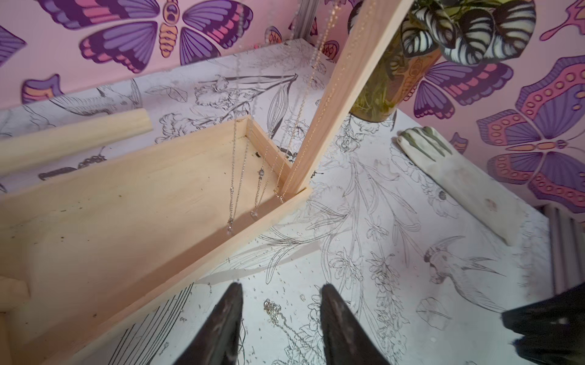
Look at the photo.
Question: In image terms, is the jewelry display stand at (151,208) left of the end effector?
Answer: Yes

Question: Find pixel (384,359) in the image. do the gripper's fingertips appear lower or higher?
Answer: Higher

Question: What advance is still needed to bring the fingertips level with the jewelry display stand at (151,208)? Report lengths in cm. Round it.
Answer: Approximately 14 cm

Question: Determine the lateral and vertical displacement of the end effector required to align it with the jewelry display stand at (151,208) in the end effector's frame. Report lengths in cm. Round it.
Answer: 15 cm left, 5 cm down

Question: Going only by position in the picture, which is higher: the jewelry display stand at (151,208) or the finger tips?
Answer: The jewelry display stand at (151,208)

